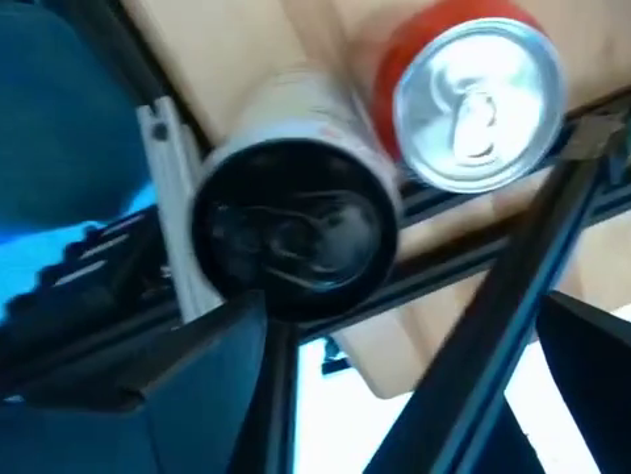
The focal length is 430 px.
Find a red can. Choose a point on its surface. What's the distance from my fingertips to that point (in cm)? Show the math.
Where the fingertips would meet: pixel (409, 309), depth ≈ 10.9 cm
Red can: pixel (468, 96), depth ≈ 13.1 cm
Forward = object depth - fingertip depth = 13.1 - 10.9 = 2.2 cm
Right of the fingertips ≈ 2.0 cm
Down from the fingertips ≈ -6.2 cm
Straight-line distance = √(forward² + right² + down²) = √(2.2² + 2.0² + (-6.2)²) = 6.9 cm
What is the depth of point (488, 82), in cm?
13.1
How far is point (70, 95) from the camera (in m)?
0.337
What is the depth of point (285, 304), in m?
0.120
